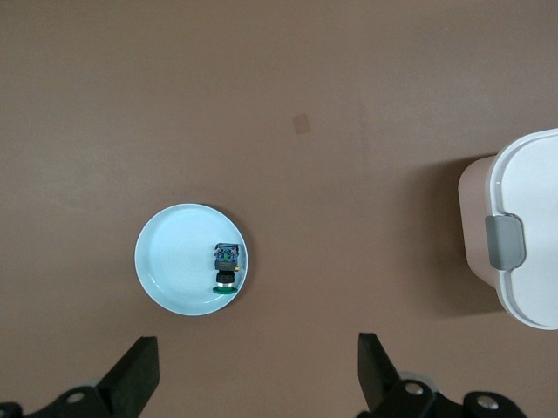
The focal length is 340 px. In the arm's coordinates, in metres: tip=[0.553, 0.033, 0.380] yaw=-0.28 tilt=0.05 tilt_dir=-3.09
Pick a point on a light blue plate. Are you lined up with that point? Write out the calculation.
Light blue plate: pixel (175, 246)
Spot straight below the gripper: (286, 225)
Offset right in the picture: about -0.184 m
Offset up in the picture: about -0.031 m
Picture right, in the arm's axes = (cos(yaw), sin(yaw)) = (cos(-0.28), sin(-0.28)) = (0.961, -0.276)
Picture up, in the arm's axes = (-sin(yaw), cos(yaw)) = (0.276, 0.961)
Move = offset right * picture right + offset up * picture up = -0.184 * (0.961, -0.276) + (-0.031) * (0.276, 0.961) = (-0.185, 0.021) m
New position = tip + move = (0.553, 0.033) + (-0.185, 0.021) = (0.368, 0.054) m
Length of the move = sqrt((-0.185)^2 + 0.021^2) = 0.186 m
Lined up (within 0.02 m)? 0.186 >= 0.02, so no
